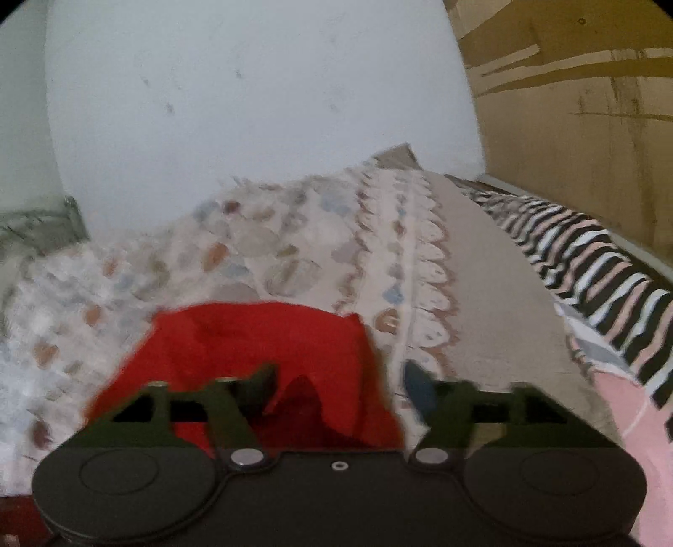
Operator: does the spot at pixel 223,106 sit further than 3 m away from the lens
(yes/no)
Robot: No
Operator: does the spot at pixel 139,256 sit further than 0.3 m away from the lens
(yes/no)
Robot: Yes
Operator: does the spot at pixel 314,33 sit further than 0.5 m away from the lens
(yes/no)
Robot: Yes
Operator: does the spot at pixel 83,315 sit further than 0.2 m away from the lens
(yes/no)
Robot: Yes
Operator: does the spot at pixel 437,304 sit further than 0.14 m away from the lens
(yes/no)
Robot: Yes
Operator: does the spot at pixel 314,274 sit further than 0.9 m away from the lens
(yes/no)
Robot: No
